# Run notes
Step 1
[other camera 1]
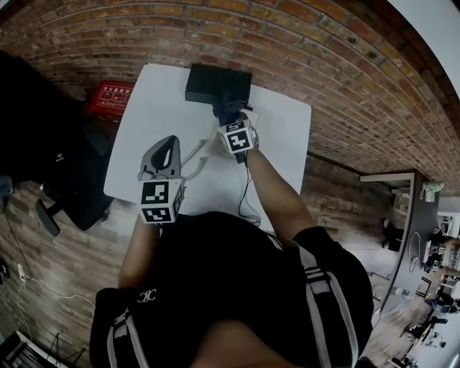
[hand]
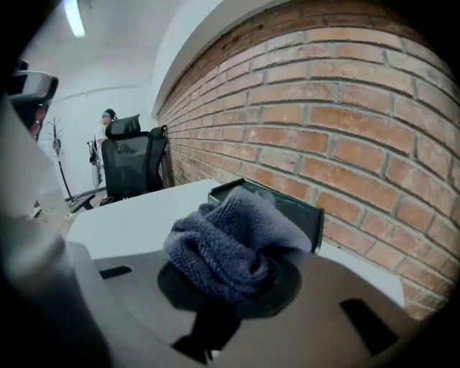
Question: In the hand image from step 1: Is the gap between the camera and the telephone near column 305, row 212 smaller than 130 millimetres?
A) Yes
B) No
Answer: B

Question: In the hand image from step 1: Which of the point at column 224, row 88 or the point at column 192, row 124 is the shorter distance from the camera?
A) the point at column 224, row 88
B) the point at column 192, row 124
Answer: A

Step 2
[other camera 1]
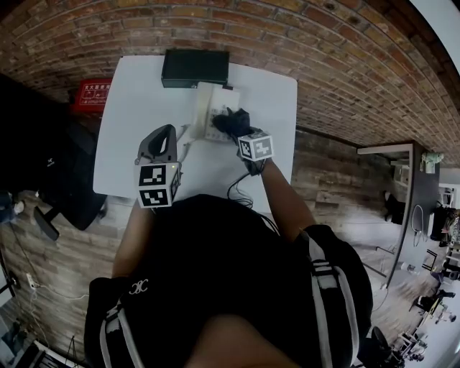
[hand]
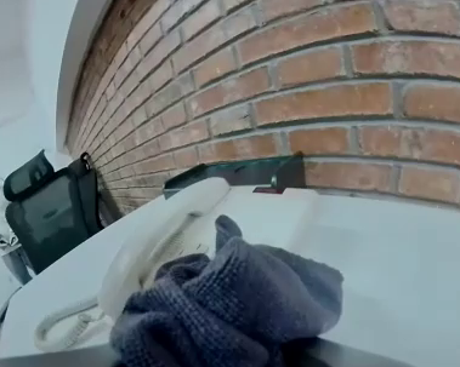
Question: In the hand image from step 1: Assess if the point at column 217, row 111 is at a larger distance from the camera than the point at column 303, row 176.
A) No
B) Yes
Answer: B

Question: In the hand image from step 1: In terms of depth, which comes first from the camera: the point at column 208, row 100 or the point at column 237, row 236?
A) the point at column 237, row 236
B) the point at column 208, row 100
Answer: A

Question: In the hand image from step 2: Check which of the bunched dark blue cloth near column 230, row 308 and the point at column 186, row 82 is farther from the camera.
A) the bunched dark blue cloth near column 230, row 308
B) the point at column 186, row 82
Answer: B

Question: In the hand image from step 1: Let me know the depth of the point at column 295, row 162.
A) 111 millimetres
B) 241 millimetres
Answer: B

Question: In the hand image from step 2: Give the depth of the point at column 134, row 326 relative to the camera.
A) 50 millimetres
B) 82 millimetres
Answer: A

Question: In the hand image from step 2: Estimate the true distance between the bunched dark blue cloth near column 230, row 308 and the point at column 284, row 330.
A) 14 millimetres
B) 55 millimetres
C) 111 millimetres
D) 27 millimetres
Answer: D

